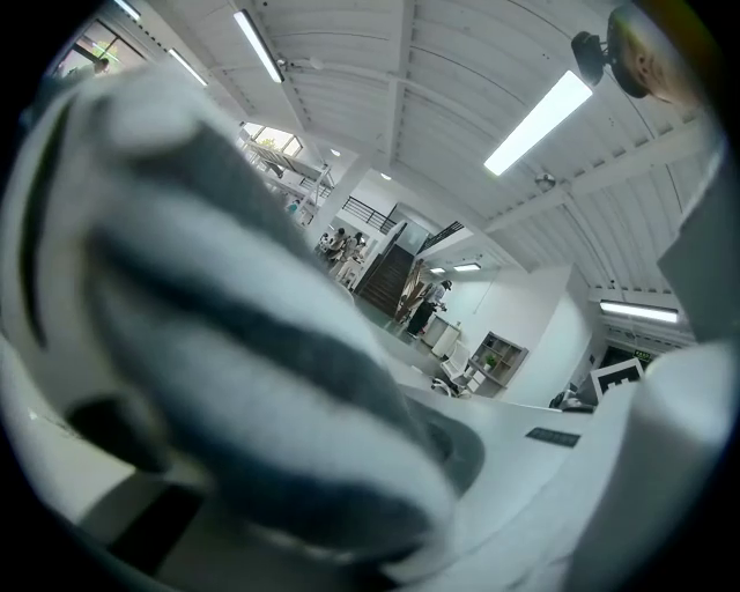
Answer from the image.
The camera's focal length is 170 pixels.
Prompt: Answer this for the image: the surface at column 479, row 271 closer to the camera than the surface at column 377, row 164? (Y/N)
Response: N

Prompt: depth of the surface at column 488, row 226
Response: ~2.45 meters

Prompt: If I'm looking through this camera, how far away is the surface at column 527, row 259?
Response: ~2.51 meters

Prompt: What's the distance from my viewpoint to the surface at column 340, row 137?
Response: ~2.48 meters

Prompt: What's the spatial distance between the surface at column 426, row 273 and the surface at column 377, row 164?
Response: ~4.84 meters

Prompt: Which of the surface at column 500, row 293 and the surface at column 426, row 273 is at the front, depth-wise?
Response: the surface at column 500, row 293

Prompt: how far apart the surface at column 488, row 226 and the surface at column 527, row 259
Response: ~1.06 meters

